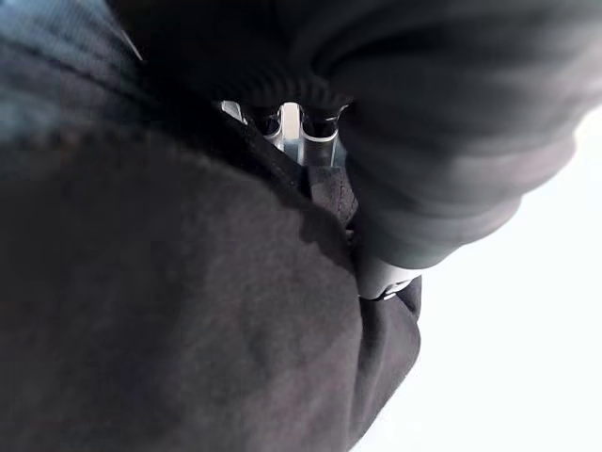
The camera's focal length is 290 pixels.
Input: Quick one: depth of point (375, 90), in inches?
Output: 2.5 inches
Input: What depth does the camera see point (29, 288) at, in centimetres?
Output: 6.1 centimetres
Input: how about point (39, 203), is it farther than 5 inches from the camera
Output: no
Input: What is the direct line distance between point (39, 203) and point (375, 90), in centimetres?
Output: 7.6 centimetres
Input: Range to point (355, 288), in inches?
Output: 4.0 inches
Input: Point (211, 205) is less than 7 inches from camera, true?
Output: yes
